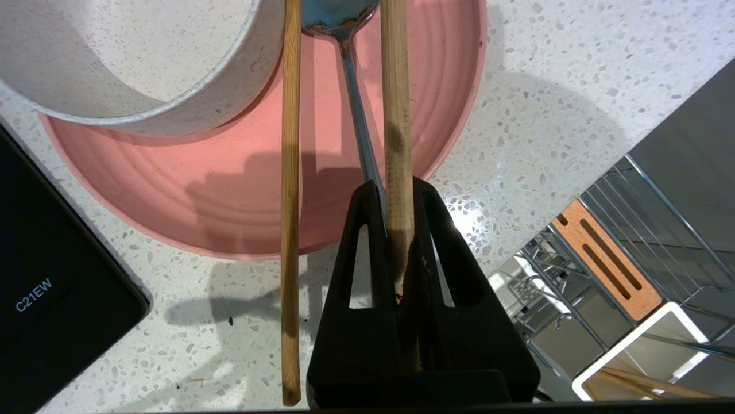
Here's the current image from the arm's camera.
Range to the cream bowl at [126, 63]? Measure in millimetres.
179 mm from the camera.

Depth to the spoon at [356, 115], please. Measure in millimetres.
Around 162 mm.

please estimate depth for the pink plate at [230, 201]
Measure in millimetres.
181 mm, roughly.

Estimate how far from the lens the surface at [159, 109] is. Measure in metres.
Around 0.126 m.

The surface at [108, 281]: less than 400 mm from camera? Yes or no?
yes

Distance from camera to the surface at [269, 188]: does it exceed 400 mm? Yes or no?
no

